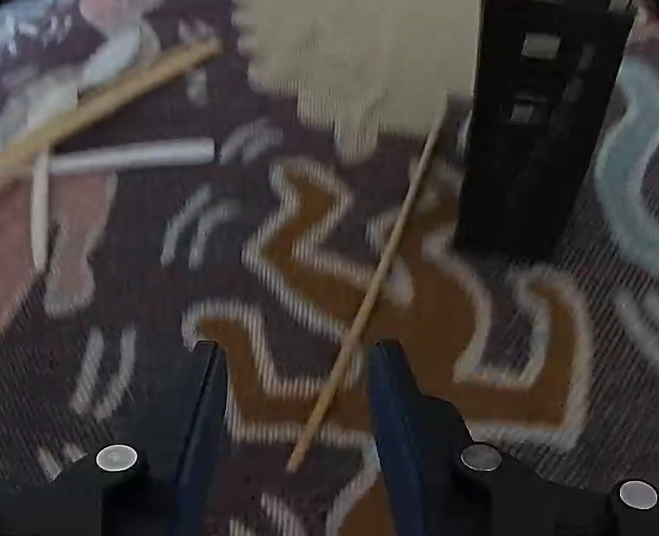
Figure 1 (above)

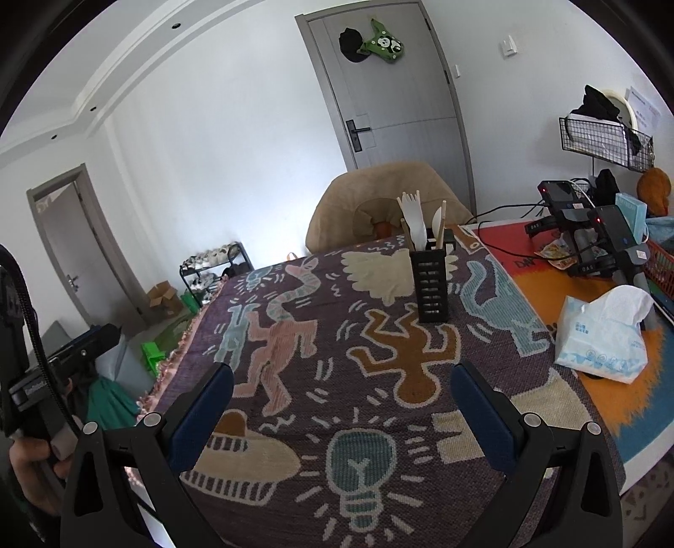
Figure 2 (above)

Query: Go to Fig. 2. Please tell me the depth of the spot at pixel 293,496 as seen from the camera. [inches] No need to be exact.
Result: Roughly 8 inches.
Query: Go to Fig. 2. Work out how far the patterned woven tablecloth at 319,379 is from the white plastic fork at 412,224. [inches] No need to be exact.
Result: Straight line: 10 inches.
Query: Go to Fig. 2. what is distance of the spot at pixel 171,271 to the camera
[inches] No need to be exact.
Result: Its depth is about 91 inches.
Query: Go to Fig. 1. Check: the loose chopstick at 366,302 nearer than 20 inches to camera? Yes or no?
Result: yes
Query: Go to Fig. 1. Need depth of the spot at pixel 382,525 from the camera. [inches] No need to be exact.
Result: The depth is 7 inches.
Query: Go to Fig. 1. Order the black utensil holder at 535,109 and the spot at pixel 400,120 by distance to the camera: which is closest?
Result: Should be the black utensil holder at 535,109.
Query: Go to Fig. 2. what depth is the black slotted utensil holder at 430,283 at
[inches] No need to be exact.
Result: 13 inches, roughly.
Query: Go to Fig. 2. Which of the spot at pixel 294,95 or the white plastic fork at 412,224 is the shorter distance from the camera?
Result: The white plastic fork at 412,224 is closest.
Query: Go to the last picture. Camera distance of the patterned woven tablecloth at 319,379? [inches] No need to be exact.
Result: Close to 14 inches.
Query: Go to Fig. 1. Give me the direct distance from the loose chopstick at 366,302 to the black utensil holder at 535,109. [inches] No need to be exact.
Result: I get 4 inches.
